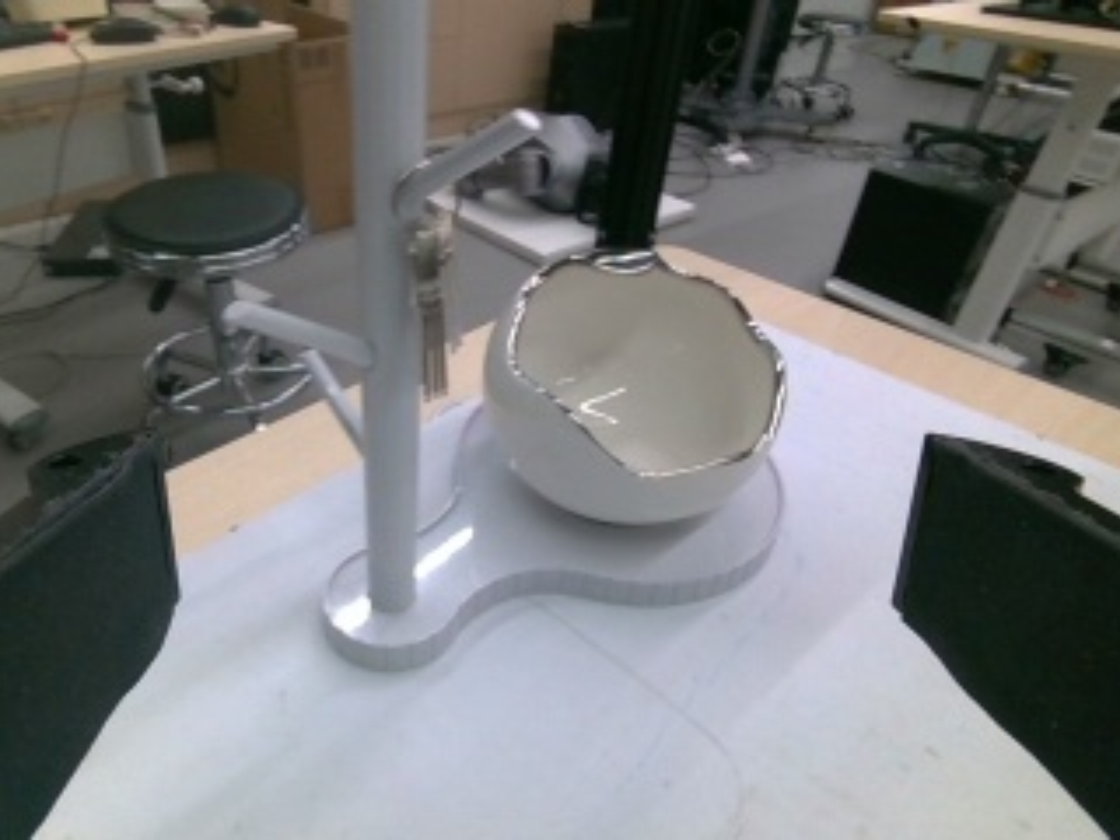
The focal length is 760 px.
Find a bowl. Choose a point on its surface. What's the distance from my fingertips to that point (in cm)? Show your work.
Where the fingertips would meet: pixel (523, 470), depth ≈ 11.4 cm
Bowl: pixel (635, 383), depth ≈ 39.3 cm
Forward = object depth - fingertip depth = 39.3 - 11.4 = 27.9 cm
Right of the fingertips ≈ 8.1 cm
Down from the fingertips ≈ -2.6 cm
Total distance = √(forward² + right² + down²) = √(27.9² + 8.1² + (-2.6)²) = 29.2 cm
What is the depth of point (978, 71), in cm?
414.9
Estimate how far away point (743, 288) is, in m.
0.650
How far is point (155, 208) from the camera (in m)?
1.182
